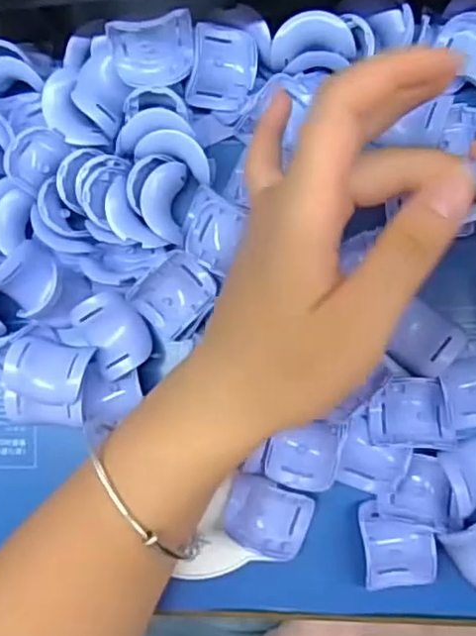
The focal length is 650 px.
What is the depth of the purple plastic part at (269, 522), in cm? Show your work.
Edge pixels: (226, 502), (306, 535)
Physical size ≈ 3.9 cm
Apparent size = √((306 - 226)² + (535 - 502)²) = 87 px
Depth = focal length × physical size / apparent size = 650 × 3.9 / 87 = 29.1 cm
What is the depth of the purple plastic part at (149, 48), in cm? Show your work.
Edge pixels: (105, 34), (193, 34)
Physical size ≈ 3.9 cm
Apparent size = 193 - 105 = 88 px
Depth = focal length × physical size / apparent size = 650 × 3.9 / 88 = 28.8 cm
